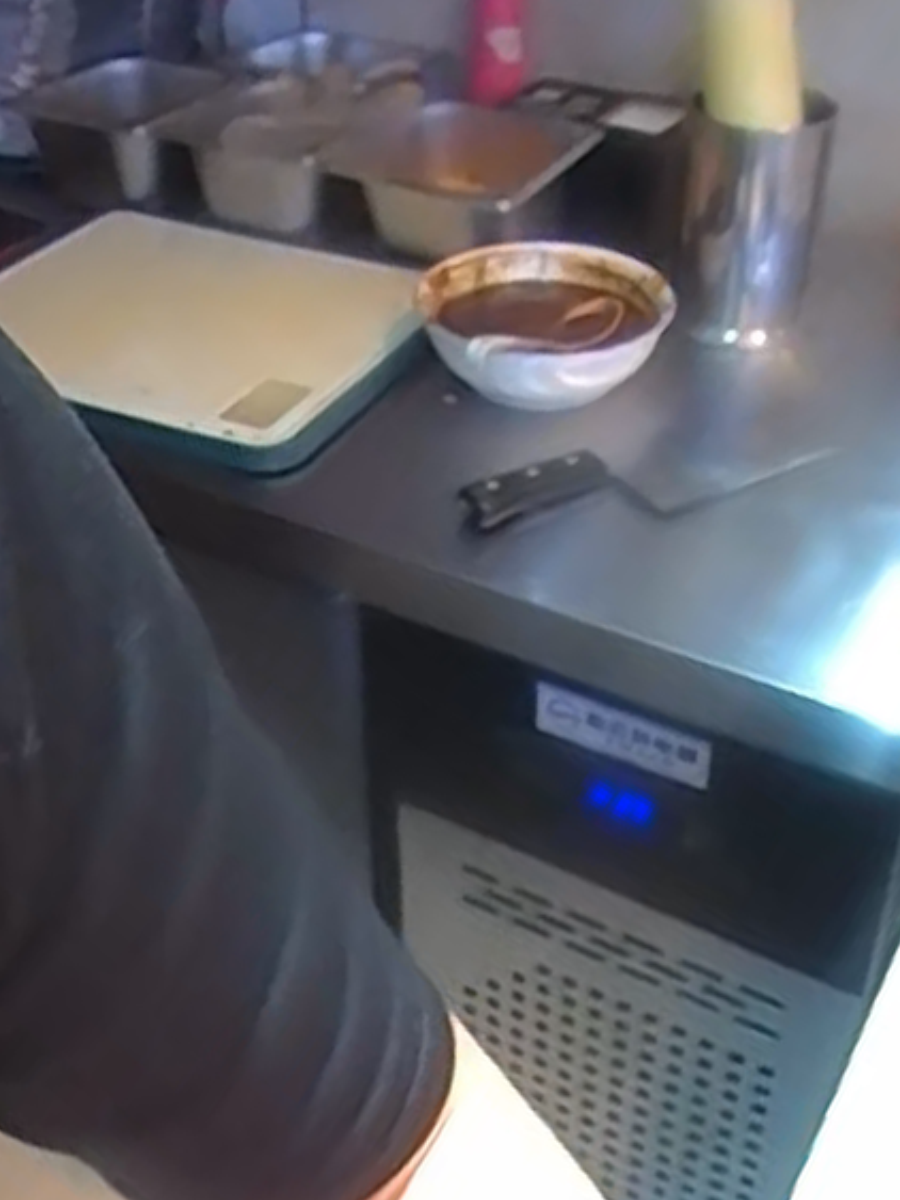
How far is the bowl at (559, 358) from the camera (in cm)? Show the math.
Edges: (419, 309), (676, 309)
True span ≈ 18.2 cm
Span in the image = 676 - 419 = 257 px
Focal length ≈ 1460 px
Depth = focal length * true span / span in the image = 1460 * 18.2 / 257 = 103.4 cm
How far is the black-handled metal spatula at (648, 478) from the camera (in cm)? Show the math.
Edges: (459, 517), (831, 441)
True span ≈ 24.0 cm
Span in the image = sqrt((831 - 459)^2 + (517 - 441)^2) = 380 px
Depth = focal length * true span / span in the image = 1460 * 24.0 / 380 = 92.2 cm
